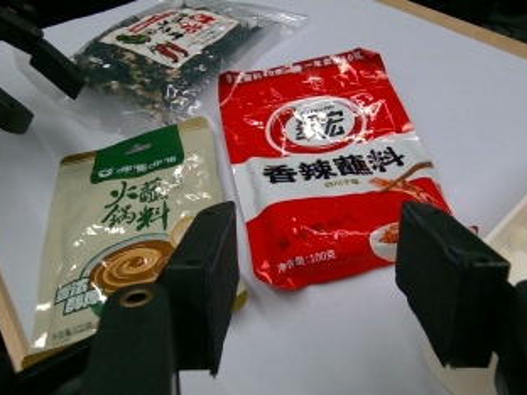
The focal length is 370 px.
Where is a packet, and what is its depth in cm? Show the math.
Location: (330, 162)
Opposite edges: (237, 185), (420, 146)
Span in pixels = √((420 − 237)² + (185 − 146)²) = 187 px
Actual span ≈ 15.1 cm
Distance from the camera = focal length × actual span / span in pixels = 370 × 15.1 / 187 = 29.9 cm
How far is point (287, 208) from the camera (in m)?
0.25
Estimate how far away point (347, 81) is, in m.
0.34
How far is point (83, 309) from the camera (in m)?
0.21
